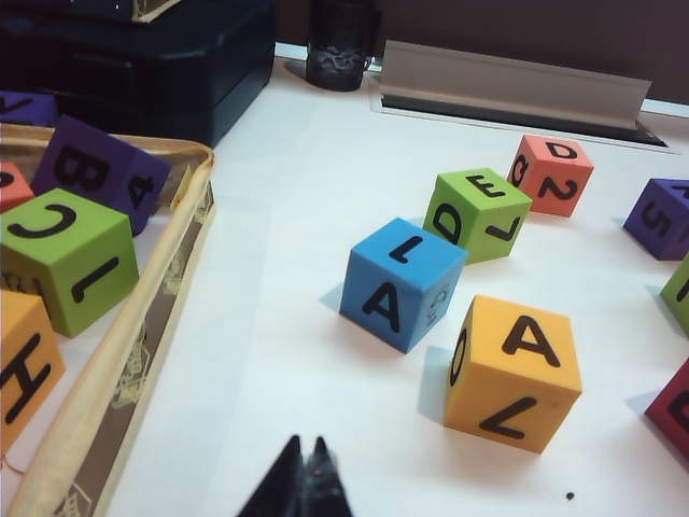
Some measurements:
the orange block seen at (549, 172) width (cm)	7
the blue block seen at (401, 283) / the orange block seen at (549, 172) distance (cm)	23
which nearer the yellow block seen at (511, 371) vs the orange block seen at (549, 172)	yellow block
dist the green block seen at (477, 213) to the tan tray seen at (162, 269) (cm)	20
